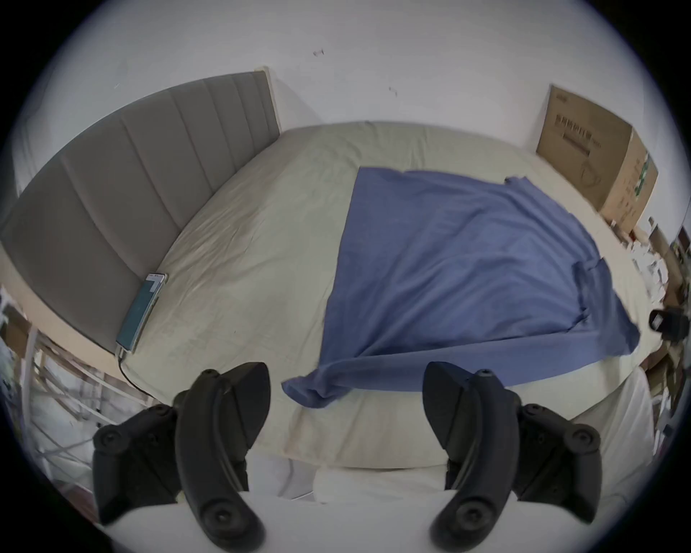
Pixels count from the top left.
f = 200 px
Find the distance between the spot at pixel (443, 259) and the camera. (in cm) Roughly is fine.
27cm
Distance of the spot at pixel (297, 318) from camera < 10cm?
No
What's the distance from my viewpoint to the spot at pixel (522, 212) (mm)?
338mm
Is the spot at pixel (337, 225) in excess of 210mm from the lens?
Yes
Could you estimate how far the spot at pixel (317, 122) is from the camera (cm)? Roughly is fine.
85cm
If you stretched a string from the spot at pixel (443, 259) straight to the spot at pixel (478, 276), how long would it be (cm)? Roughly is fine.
6cm
